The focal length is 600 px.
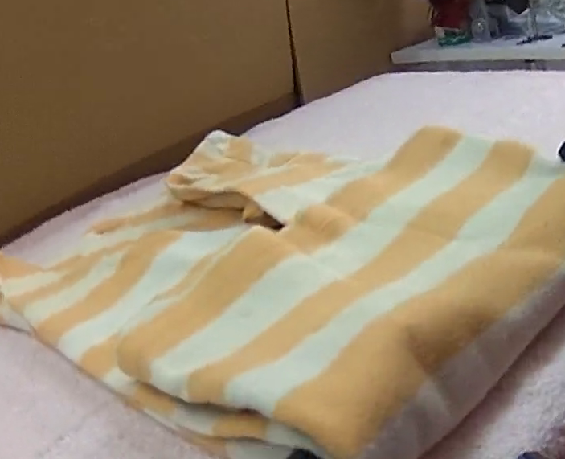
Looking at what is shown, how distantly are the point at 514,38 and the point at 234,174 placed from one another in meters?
0.48

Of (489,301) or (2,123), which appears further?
(2,123)

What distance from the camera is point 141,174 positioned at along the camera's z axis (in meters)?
0.57

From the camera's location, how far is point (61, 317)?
0.30 m

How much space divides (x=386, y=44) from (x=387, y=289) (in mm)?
652

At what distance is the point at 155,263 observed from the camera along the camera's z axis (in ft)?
1.01

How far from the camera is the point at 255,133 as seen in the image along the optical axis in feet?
1.92

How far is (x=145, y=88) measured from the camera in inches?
21.69

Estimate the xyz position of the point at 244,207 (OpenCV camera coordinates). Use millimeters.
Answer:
(-22, -13, 354)

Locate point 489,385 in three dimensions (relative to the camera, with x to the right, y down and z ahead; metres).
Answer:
(0.061, 0.046, 0.168)

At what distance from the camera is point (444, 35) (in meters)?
0.77

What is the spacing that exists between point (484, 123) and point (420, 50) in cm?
39.5

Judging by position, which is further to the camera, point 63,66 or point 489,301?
point 63,66

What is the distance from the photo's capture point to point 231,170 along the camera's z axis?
0.44m

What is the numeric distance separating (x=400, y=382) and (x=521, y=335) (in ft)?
0.17

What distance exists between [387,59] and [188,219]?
1.624 ft

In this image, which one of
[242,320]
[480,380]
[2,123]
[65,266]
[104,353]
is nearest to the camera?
[480,380]

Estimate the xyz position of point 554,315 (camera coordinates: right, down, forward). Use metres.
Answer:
(0.095, 0.029, 0.194)

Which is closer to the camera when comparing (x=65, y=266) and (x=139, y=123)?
(x=65, y=266)

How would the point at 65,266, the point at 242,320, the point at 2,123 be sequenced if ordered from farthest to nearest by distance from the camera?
the point at 2,123
the point at 65,266
the point at 242,320

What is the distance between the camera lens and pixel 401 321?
16.6 cm

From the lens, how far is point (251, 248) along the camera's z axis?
240mm

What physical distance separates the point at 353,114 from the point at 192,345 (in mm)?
381
